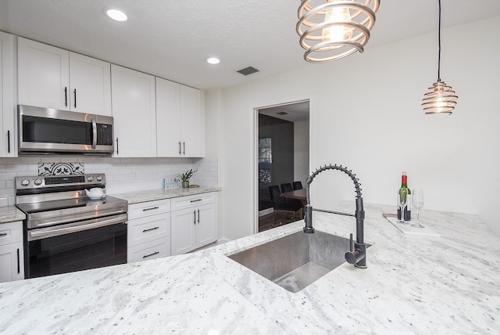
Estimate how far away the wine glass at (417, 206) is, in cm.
146.9
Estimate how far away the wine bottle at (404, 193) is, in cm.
156.7
